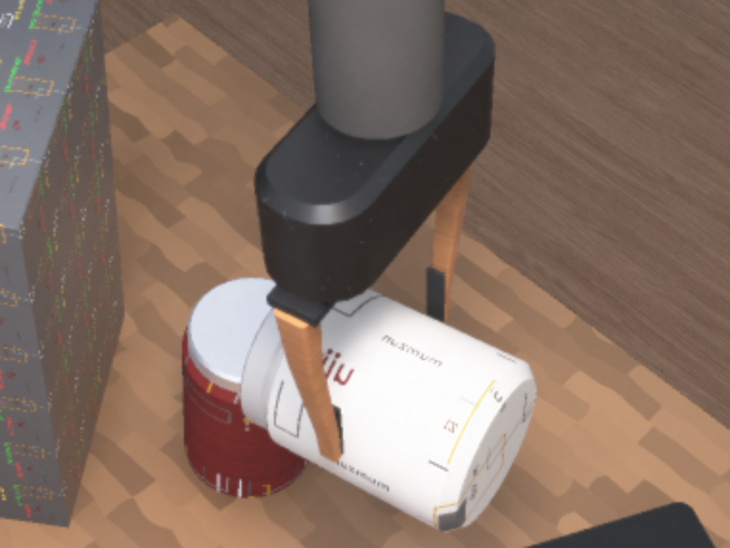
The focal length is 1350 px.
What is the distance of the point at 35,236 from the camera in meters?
0.682

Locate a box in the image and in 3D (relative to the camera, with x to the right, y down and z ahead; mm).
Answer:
(23, 248), at (-169, -13, 661)

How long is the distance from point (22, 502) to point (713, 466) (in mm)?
476

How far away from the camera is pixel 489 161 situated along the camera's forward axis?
2.013m

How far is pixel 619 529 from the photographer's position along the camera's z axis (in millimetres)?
912

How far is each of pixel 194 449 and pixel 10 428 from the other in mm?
139

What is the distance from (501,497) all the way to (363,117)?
1.663 ft

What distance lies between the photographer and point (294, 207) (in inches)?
18.44

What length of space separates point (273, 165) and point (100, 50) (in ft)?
1.110

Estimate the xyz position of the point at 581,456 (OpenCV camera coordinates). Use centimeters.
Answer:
(15.1, 12.8, 95.5)

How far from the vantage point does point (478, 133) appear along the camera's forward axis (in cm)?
53.6

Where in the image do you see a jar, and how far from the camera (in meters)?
[401, 407], 0.594 meters

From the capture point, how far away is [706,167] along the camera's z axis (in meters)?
2.045

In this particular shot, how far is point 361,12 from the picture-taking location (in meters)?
0.440

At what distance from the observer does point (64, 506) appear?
859 millimetres

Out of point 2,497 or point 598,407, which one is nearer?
point 2,497

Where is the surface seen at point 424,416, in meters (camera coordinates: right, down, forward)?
(0.026, 0.062, 0.590)
